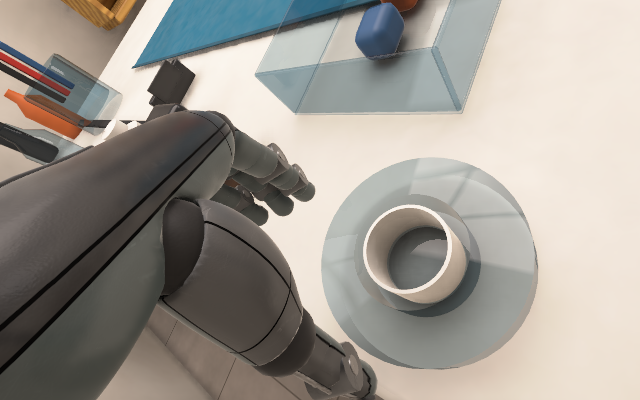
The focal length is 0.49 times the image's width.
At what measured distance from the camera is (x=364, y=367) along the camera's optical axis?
15.2cm

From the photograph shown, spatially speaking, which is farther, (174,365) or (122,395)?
(174,365)

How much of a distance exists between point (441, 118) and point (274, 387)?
1189 mm

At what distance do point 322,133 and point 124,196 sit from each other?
0.402 m

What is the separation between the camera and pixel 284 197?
0.774 feet

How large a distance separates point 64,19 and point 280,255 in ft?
7.368

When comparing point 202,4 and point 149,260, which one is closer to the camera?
point 149,260

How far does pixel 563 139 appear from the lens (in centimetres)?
27.8

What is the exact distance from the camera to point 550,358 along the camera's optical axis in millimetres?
227

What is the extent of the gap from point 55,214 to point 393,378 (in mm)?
289

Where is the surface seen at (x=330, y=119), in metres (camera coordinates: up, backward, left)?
(0.115, -0.463, -0.015)

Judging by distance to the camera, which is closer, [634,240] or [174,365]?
[634,240]

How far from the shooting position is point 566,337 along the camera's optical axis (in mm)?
227

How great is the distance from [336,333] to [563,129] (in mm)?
281

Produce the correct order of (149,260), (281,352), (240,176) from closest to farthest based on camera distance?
(149,260) < (281,352) < (240,176)

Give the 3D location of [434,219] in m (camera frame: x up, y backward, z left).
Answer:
(-0.017, -0.281, -0.099)

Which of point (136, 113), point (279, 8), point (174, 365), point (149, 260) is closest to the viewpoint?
point (149, 260)

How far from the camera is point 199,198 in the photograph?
10.0cm

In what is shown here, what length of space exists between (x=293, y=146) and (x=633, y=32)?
1.244 ft

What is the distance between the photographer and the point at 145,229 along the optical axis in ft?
0.239

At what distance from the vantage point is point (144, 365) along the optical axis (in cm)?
137.5

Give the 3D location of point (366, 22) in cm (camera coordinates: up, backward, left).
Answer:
(22.7, -41.4, -6.0)

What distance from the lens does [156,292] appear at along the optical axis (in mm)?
74
